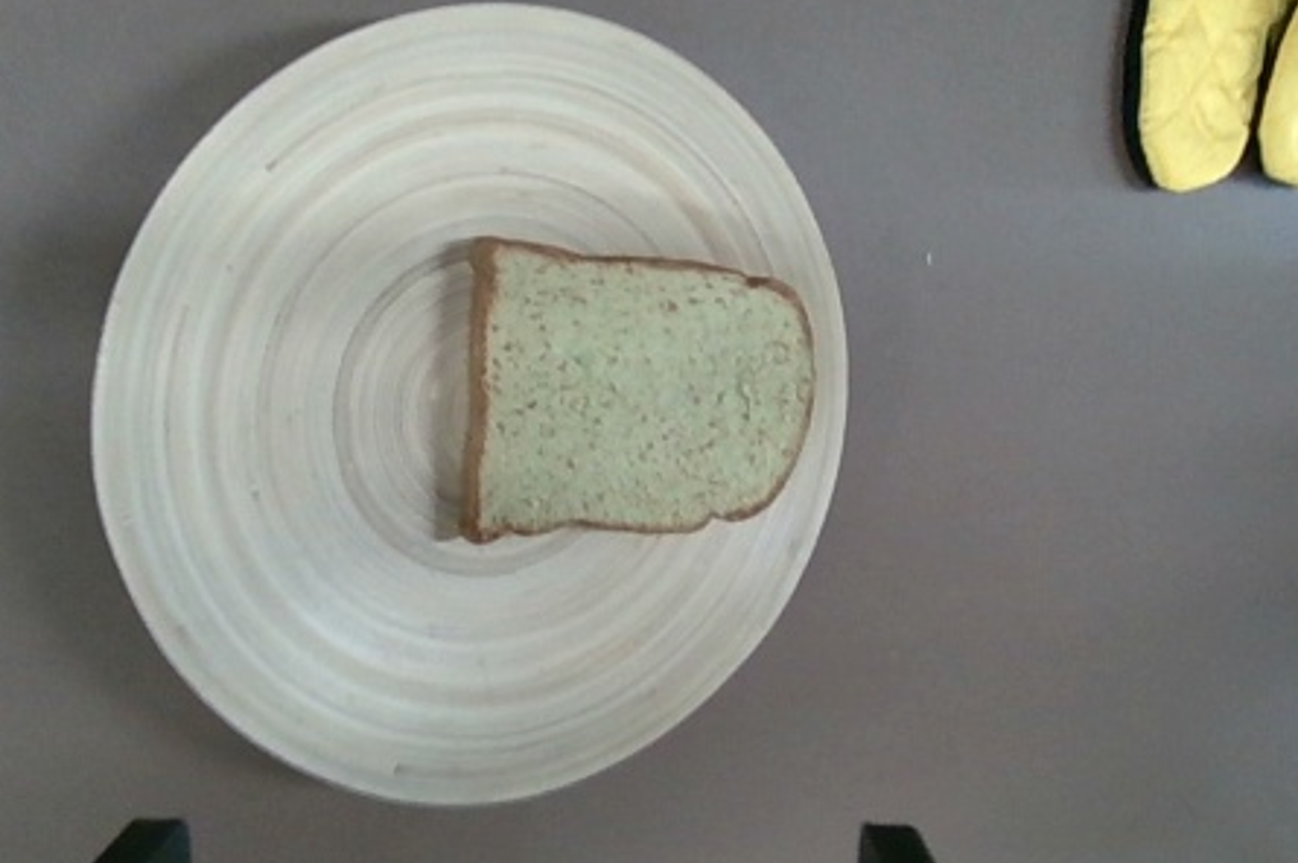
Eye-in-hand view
[INFO] the bread seen at <640, 386> measured width: 143 millimeters
[INFO] straight-line distance the bread seen at <640, 386> to the plate seen at <284, 342>: 138 millimeters
[INFO] the plate seen at <284, 342> real width: 299 millimeters
